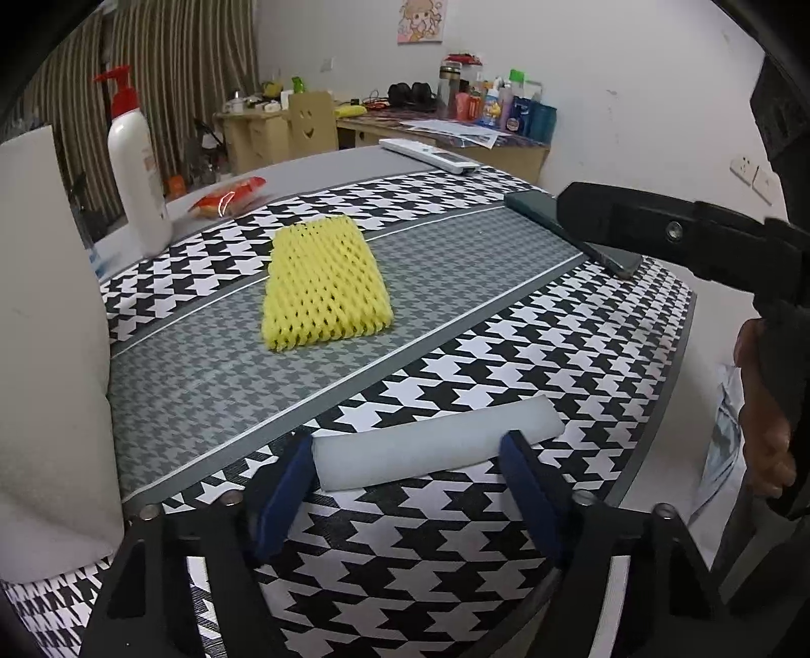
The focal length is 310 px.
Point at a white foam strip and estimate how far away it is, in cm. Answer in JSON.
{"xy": [448, 442], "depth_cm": 11.8}
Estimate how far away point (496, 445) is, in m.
0.120
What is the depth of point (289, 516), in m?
0.080
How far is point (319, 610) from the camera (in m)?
0.075
